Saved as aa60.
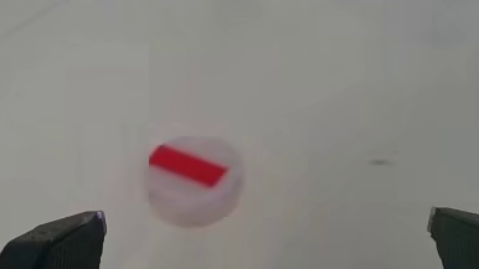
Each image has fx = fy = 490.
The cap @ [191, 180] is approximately 35 millimetres in width.
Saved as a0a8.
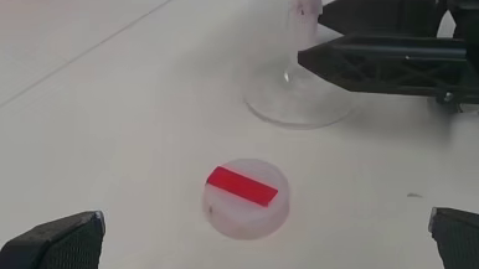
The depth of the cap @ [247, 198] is 206 millimetres.
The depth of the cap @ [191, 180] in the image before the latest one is 172 millimetres.
